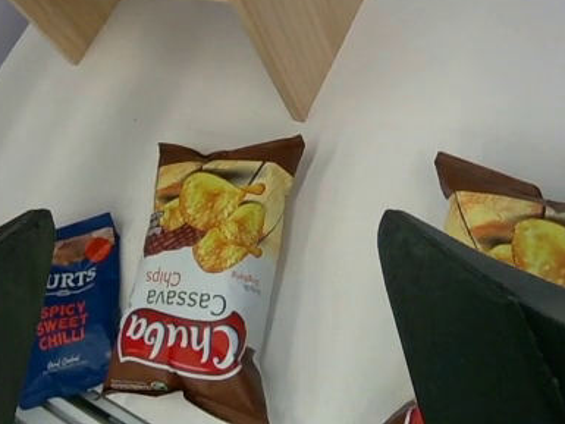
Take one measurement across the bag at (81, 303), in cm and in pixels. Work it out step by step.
Physical size ≈ 19.7 cm
Endpoints: (61, 397), (100, 216)
Apparent size = √((100 − 61)² + (397 − 216)²) = 185 px
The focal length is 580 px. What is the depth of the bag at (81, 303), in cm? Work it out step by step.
Depth = focal length × physical size / apparent size = 580 × 19.7 / 185 = 61.8 cm
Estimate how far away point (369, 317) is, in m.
0.530
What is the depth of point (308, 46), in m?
0.625
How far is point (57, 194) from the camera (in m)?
0.755
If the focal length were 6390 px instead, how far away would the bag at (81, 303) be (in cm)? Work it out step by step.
Depth = focal length × physical size / apparent size = 6390 × 19.7 / 185 = 680.4 cm
